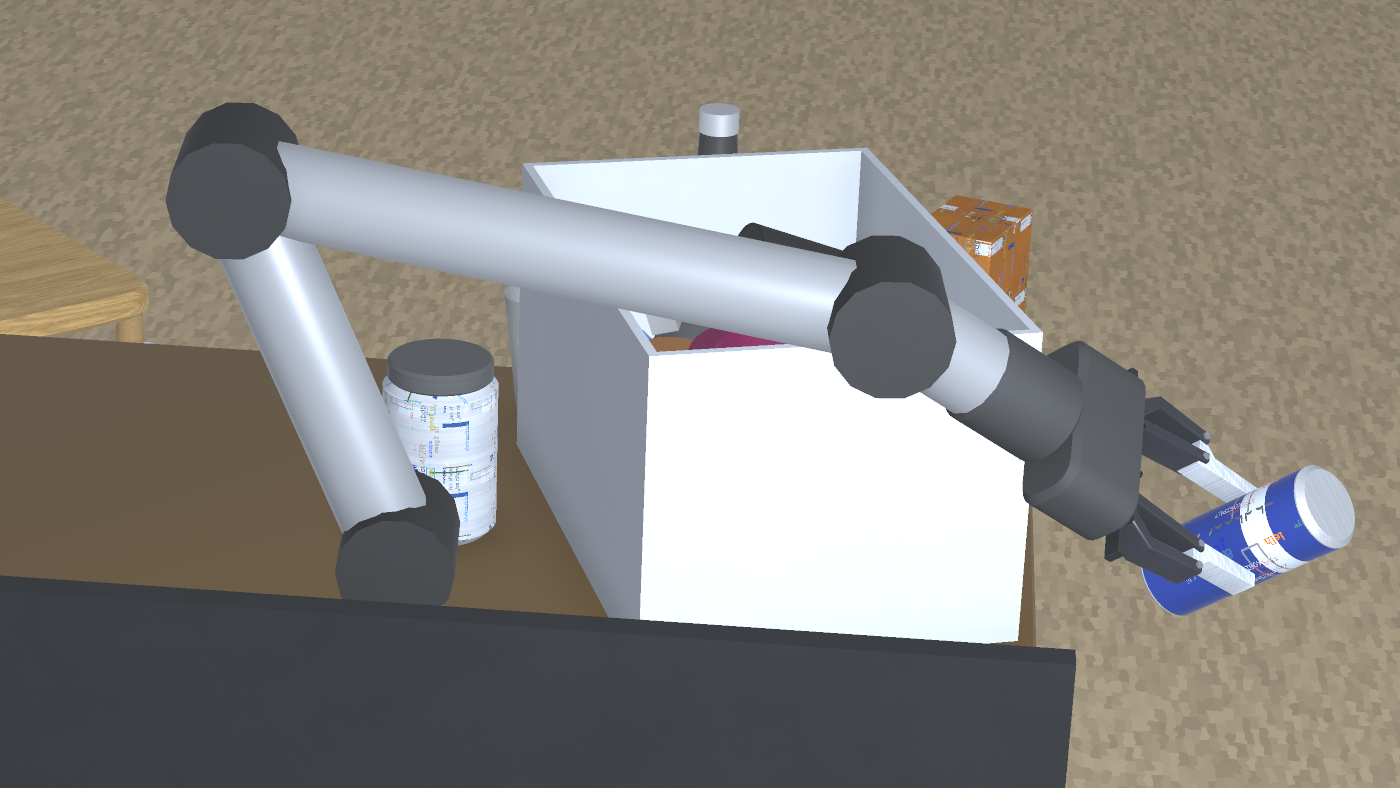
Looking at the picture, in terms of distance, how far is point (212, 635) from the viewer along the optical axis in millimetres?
2027

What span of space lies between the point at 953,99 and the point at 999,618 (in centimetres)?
368.7

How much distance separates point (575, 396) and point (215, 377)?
0.422m

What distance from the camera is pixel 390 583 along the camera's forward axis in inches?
81.47

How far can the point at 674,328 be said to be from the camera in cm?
247.6

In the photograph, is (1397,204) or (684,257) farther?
(1397,204)

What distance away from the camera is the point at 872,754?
2.022 metres

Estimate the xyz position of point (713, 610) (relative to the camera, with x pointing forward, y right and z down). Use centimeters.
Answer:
(223.2, 0.9, 14.0)

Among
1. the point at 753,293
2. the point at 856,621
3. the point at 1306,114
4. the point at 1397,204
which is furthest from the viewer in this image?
the point at 1306,114

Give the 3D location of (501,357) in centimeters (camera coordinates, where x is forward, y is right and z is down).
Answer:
(473.1, -27.1, -5.0)

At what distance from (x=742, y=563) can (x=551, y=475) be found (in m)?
0.275

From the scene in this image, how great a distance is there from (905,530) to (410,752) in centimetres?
38.5

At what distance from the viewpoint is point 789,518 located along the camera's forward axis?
2221mm

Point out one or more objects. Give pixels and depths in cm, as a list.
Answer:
- can [1264, 534]: 207.1 cm

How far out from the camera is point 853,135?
5.704 m

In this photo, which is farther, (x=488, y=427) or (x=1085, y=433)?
(x=488, y=427)

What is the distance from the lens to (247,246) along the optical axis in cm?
198.6

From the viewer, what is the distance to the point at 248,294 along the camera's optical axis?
79.34 inches
